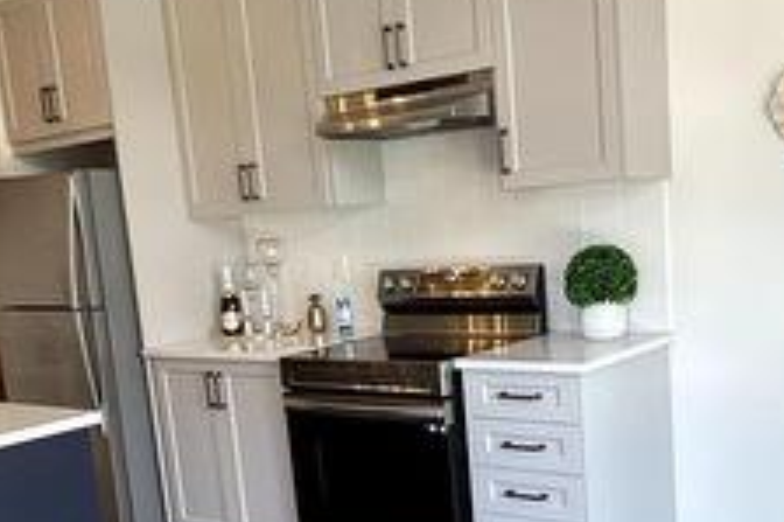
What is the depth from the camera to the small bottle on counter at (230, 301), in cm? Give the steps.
Opposite edges: (228, 265), (232, 338)
Actual size parallel to the image plane ≈ 32.7 cm
Size in pixels = √((232 − 228)² + (338 − 265)²) = 73 px
Focal length ≈ 940 px
Depth = focal length × actual size ÷ size in pixels = 940 × 32.7 ÷ 73 = 421.1 cm
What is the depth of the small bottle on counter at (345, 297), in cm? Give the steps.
Opposite edges: (342, 256), (344, 339)
Actual size parallel to the image plane ≈ 35.5 cm
Size in pixels = √((344 − 342)² + (339 − 256)²) = 83 px
Depth = focal length × actual size ÷ size in pixels = 940 × 35.5 ÷ 83 = 402.0 cm
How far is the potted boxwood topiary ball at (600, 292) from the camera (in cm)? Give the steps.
Opposite edges: (599, 243), (599, 341)
Actual size parallel to the image plane ≈ 33.5 cm
Size in pixels = 341 − 243 = 98 px
Depth = focal length × actual size ÷ size in pixels = 940 × 33.5 ÷ 98 = 321.3 cm
